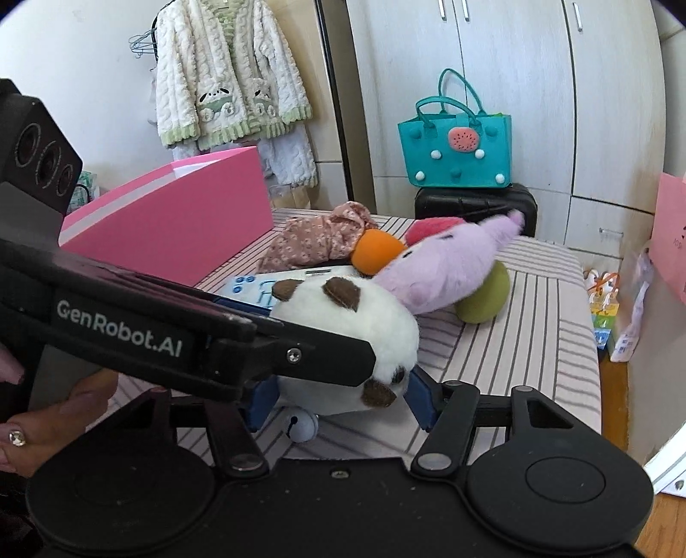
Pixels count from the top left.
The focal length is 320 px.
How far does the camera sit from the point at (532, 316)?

210 mm

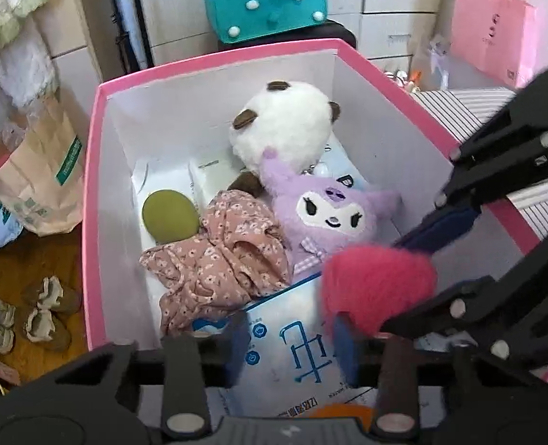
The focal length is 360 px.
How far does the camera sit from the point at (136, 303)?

201 mm

